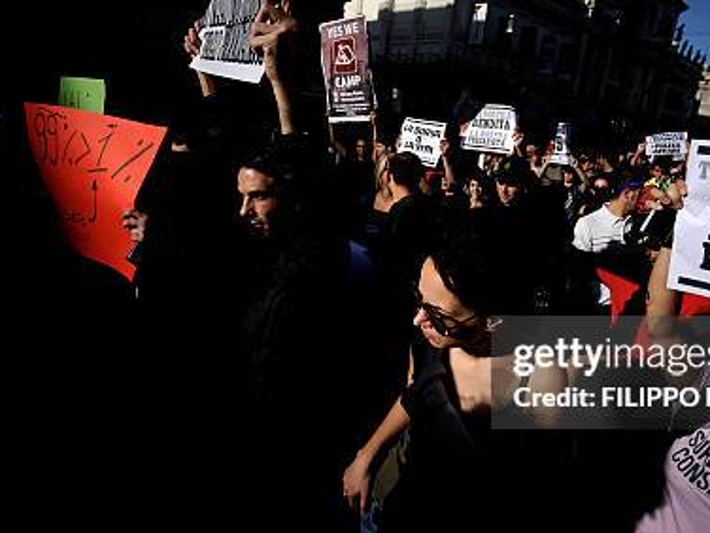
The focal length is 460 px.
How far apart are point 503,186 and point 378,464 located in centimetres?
336

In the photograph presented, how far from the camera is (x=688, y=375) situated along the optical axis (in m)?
2.14

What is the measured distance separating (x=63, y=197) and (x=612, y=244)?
439 cm

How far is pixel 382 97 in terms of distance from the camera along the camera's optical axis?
24718mm

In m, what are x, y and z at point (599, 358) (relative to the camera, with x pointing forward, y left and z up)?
(1.98, -1.08, -0.40)

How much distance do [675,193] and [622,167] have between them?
1089cm

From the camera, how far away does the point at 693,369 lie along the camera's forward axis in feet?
7.01

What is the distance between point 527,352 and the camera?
1.81 m

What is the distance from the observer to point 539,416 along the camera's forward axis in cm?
164

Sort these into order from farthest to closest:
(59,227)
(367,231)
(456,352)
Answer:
(367,231) > (59,227) > (456,352)

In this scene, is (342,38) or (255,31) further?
(342,38)

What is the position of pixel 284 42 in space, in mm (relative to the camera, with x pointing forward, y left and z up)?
(2183, 332, 1072)

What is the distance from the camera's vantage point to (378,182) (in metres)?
5.15

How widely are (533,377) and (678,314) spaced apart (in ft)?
3.96

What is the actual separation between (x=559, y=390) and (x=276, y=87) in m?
1.86

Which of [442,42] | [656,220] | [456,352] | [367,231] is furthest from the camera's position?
[442,42]

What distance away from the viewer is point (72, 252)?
10.9 ft

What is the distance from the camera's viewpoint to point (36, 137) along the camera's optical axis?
2766 millimetres

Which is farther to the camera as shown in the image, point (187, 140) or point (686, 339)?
point (187, 140)

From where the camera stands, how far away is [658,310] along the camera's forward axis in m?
2.29

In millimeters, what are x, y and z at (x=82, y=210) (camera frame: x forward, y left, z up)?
(2494, 1408, 296)

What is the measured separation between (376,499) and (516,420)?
3.47ft

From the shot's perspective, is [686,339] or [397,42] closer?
[686,339]
